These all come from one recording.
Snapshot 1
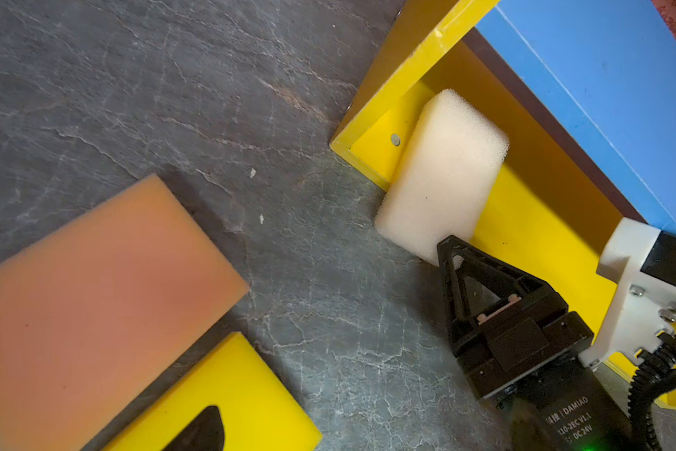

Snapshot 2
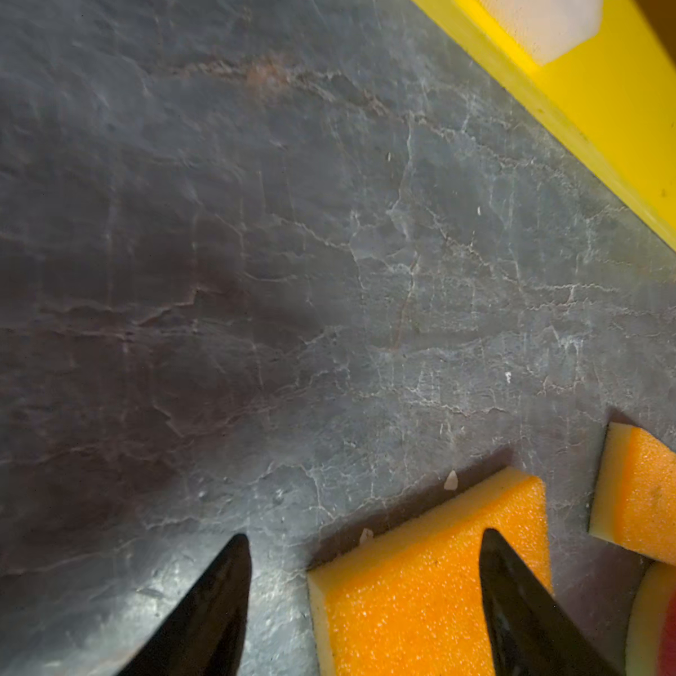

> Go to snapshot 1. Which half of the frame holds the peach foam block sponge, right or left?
left
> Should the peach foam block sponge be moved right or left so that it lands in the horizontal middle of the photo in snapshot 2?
left
